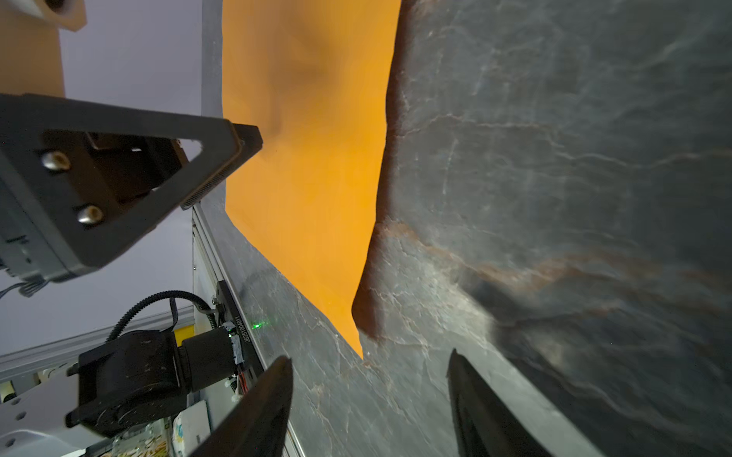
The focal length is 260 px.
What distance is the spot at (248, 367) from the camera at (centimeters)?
34.2

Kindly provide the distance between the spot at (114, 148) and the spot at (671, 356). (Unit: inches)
9.0

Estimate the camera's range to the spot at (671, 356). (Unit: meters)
0.069

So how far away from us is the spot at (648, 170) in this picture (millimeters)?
67

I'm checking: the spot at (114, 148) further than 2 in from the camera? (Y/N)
Y

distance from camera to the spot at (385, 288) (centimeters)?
14.7

